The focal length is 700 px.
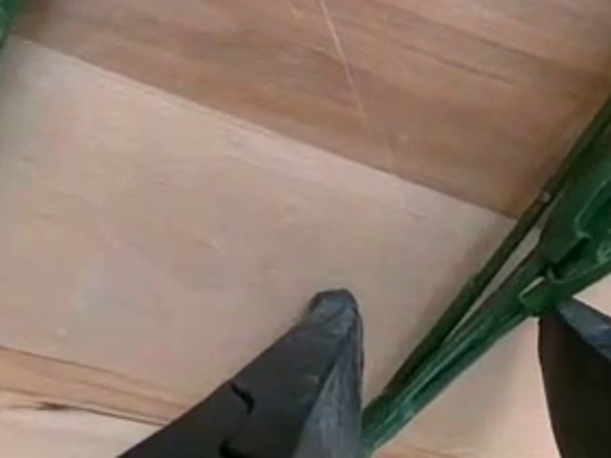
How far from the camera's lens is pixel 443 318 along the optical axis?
102 mm

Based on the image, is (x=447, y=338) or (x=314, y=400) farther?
(x=447, y=338)

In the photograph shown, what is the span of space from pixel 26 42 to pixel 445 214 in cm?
5.8

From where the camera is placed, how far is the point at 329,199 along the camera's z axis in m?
0.096

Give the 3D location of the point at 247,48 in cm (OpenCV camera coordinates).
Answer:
(-0.7, -2.3, 8.8)

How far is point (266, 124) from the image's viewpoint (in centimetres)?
9.2

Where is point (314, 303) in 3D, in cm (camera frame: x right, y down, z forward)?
(0.2, 1.1, 10.2)

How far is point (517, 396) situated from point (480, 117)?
4.5 centimetres

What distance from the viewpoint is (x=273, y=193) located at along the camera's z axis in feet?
0.313

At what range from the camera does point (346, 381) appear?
3.50 inches

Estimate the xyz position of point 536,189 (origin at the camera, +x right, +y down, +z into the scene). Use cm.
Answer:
(3.3, -0.6, 9.6)

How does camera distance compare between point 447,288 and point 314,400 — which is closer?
point 314,400

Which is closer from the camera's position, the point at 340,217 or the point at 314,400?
the point at 314,400

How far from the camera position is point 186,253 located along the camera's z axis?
0.324 ft

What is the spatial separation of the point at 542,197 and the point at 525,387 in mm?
31

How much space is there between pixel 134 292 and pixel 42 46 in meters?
0.035

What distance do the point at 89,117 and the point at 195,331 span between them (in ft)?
0.109

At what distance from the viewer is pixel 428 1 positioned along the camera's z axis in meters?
0.085

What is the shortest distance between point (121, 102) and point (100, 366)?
39mm

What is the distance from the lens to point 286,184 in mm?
95

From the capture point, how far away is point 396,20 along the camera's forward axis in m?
0.086
